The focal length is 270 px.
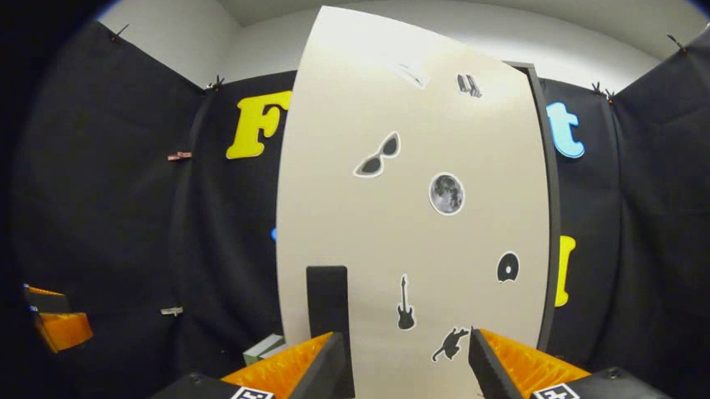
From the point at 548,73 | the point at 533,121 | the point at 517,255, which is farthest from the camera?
the point at 548,73

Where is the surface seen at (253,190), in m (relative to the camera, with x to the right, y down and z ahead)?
(-0.394, -0.043, 0.973)

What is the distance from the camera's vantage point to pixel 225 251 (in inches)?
36.86

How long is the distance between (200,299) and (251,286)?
10.47 inches

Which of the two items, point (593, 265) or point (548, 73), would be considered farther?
point (548, 73)

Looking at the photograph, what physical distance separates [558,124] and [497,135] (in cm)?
83.7

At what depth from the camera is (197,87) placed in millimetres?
1032

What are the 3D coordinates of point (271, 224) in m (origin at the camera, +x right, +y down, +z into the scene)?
(-0.312, 0.099, 0.951)

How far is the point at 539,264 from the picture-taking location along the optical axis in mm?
307

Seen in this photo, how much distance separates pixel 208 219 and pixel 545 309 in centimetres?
110.7

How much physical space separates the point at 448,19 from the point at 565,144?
3.156ft

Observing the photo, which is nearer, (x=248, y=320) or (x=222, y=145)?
(x=248, y=320)

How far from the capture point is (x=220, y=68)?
1.07 meters

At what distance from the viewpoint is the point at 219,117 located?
1030 millimetres

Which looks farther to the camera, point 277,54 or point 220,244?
point 277,54

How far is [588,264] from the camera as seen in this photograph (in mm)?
727

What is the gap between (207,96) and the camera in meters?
1.05

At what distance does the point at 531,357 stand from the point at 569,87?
1.37 m

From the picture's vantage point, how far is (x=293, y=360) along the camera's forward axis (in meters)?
0.11

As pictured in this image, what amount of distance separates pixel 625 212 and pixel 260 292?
1547 mm

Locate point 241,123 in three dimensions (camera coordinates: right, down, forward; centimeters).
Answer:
(-49.2, -36.6, 102.2)

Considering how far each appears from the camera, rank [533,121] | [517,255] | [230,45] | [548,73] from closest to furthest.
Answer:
[517,255] < [533,121] < [548,73] < [230,45]

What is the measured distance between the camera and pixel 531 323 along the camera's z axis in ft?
0.96
